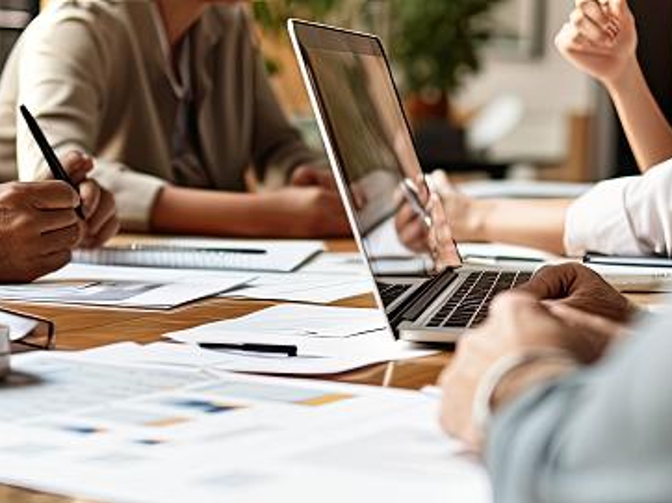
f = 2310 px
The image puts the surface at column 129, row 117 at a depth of 8.4 feet.
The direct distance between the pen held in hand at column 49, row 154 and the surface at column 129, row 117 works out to 2.0 feet.
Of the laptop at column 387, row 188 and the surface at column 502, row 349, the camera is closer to the surface at column 502, row 349.
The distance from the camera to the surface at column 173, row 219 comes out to 7.8 feet.
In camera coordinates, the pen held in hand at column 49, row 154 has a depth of 6.5 feet.
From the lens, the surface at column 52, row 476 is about 4.0 feet away.
